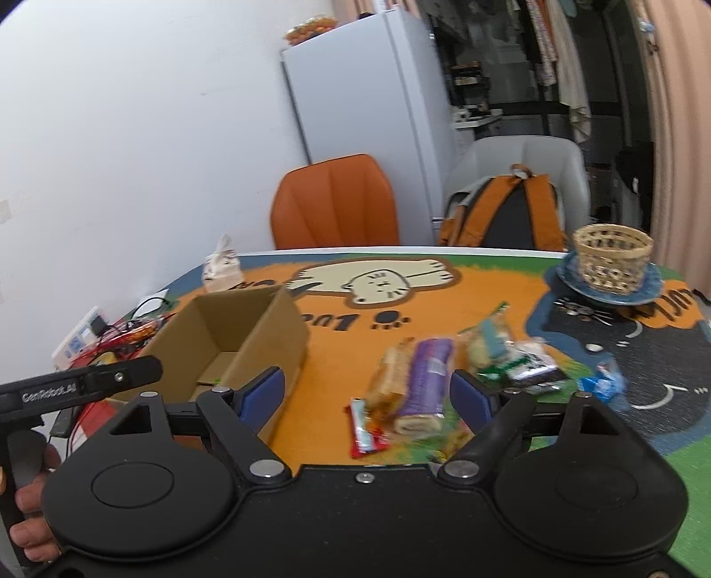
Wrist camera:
Question: How much greater is the camera distance to pixel (413, 26) than to pixel (495, 305)?
[A] 53.9 centimetres [B] 27.2 centimetres [C] 19.3 centimetres [D] 38.3 centimetres
Answer: A

Question: When you look at this picture and think about how far things are from the camera, which would you say is nearer, pixel (593, 415) or pixel (507, 334)?
[A] pixel (507, 334) [B] pixel (593, 415)
Answer: B

Question: Depth estimate for pixel (305, 308), please.
[A] 28.1 centimetres [B] 53.8 centimetres
Answer: B

Question: What depth does the camera see pixel (267, 62) at?
[A] 373.3 centimetres [B] 200.1 centimetres [C] 107.3 centimetres
Answer: C

Question: Estimate the distance that separates pixel (507, 334) and pixel (517, 362).
[A] 1.7 centimetres [B] 3.0 centimetres
Answer: B

Question: From pixel (305, 308), how far is pixel (593, 415)?
[A] 32.7 centimetres [B] 14.5 centimetres [C] 21.8 centimetres [D] 49.3 centimetres
Answer: D

Question: How much distance lies between pixel (495, 305) and pixel (413, 26), point to point?
[A] 206.6 centimetres [B] 116.9 centimetres
Answer: B

